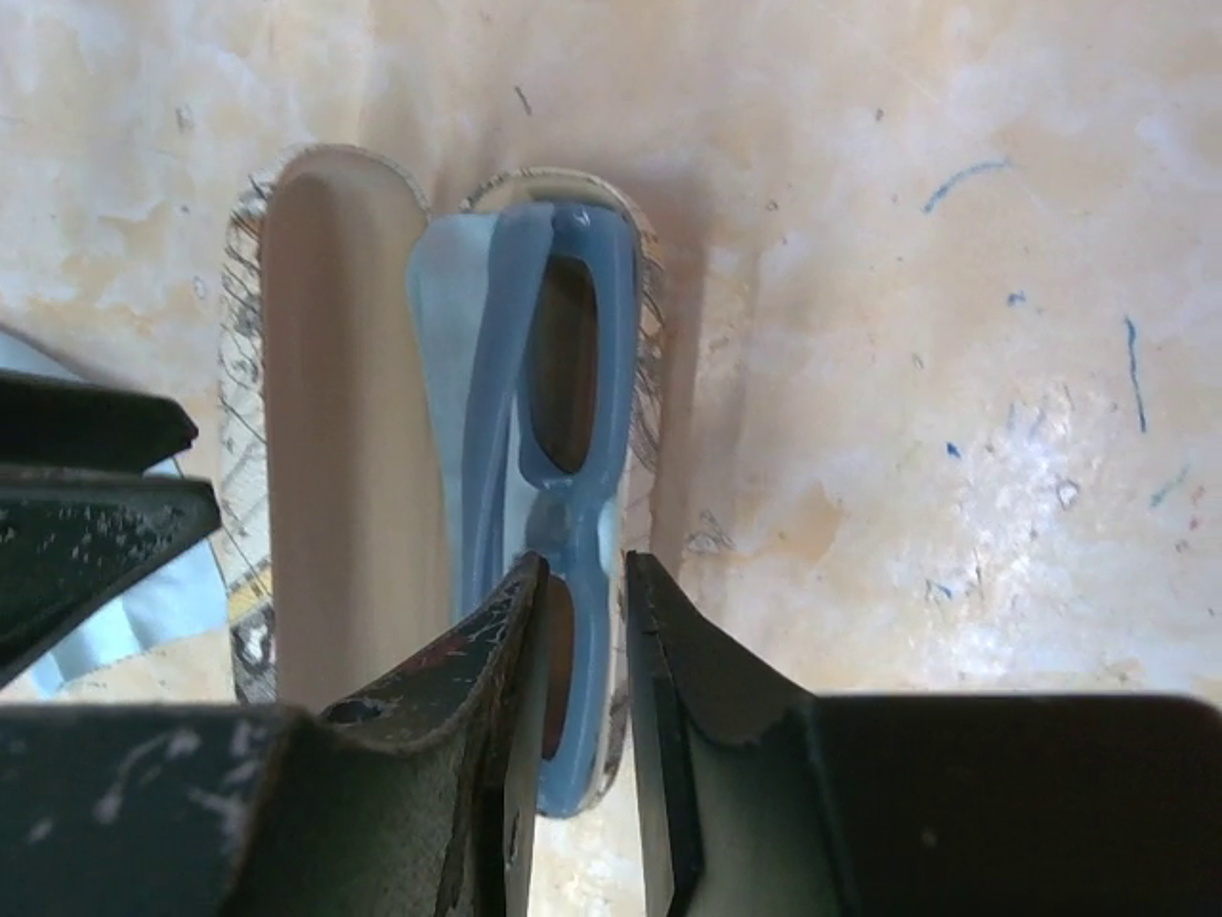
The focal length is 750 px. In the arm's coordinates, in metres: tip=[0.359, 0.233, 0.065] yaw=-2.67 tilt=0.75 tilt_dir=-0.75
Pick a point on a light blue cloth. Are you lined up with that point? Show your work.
Light blue cloth: pixel (176, 602)
Where the gripper would land if lowered vertically: (614, 545)
Error right in the picture: about -0.166 m
Error up in the picture: about -0.046 m
Picture right, in the arm's axes = (cos(yaw), sin(yaw)) = (cos(-2.67), sin(-2.67)) = (-0.891, -0.454)
Picture up, in the arm's axes = (-sin(yaw), cos(yaw)) = (0.454, -0.891)
Move = error right * picture right + error up * picture up = -0.166 * (-0.891, -0.454) + (-0.046) * (0.454, -0.891) = (0.127, 0.116) m
Goal = tip + move = (0.359, 0.233) + (0.127, 0.116) = (0.486, 0.349) m
Distance to move = sqrt(0.127^2 + 0.116^2) = 0.172 m
Lined up (within 0.02 m)? 0.172 >= 0.02, so no
